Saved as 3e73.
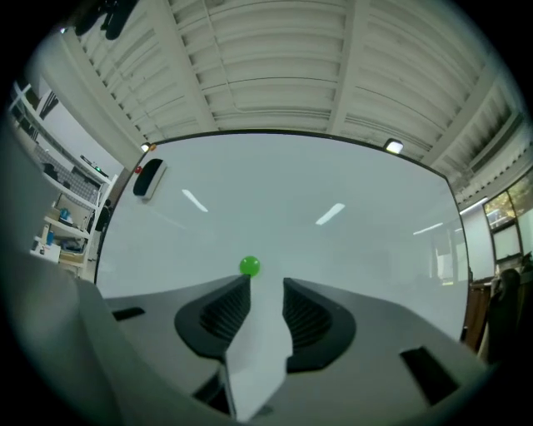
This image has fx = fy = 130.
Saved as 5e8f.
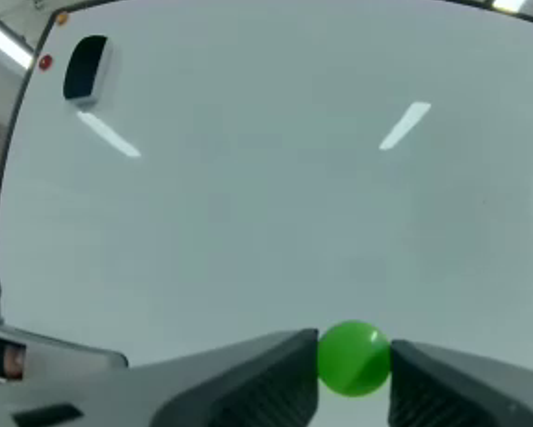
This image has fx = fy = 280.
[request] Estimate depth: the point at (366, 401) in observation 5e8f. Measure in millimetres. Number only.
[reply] 317
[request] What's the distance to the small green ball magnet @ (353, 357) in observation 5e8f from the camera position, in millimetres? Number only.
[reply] 95
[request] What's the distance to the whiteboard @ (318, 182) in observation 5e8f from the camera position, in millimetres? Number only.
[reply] 361
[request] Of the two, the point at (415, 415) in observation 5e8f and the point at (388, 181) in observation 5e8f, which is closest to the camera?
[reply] point at (415, 415) in observation 5e8f
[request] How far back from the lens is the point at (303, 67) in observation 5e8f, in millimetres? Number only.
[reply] 387
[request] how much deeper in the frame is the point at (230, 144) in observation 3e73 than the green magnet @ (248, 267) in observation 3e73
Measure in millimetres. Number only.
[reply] 121
